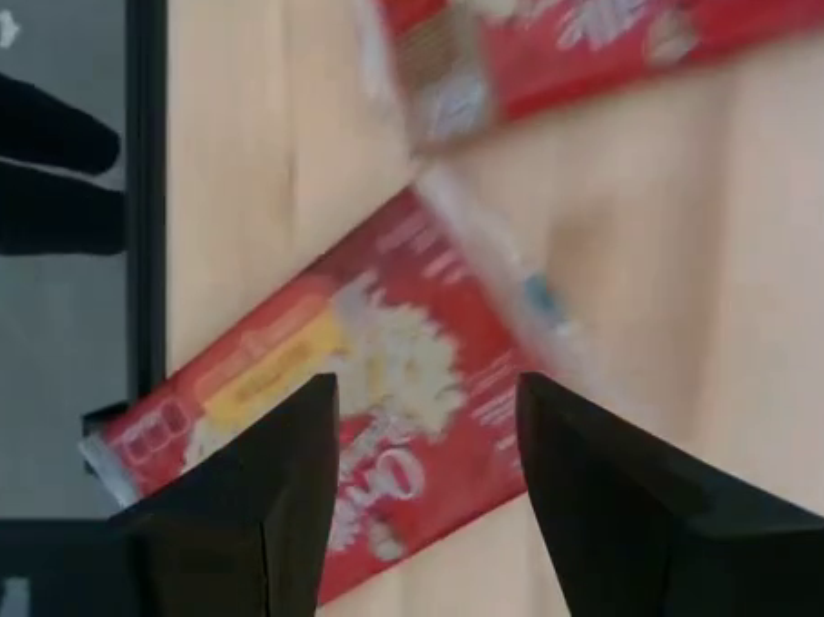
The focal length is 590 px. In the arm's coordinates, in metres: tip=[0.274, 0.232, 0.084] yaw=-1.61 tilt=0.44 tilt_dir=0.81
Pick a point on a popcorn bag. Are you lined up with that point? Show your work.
Popcorn bag: pixel (416, 314)
Going straight down, the gripper lands at: (499, 334)
Offset right in the image: about -0.027 m
Offset up in the image: about 0.005 m
Image right, in the arm's axes = (cos(yaw), sin(yaw)) = (cos(-1.61), sin(-1.61)) = (-0.039, -0.999)
Image up, in the arm's axes = (-sin(yaw), cos(yaw)) = (0.999, -0.039)
Move = offset right * image right + offset up * image up = -0.027 * (-0.039, -0.999) + 0.005 * (0.999, -0.039) = (0.006, 0.027) m
Target = tip + move = (0.274, 0.232) + (0.006, 0.027) = (0.280, 0.259) m
Distance to move = sqrt(0.006^2 + 0.027^2) = 0.028 m
Lined up (within 0.02 m)? 0.028 >= 0.02, so no
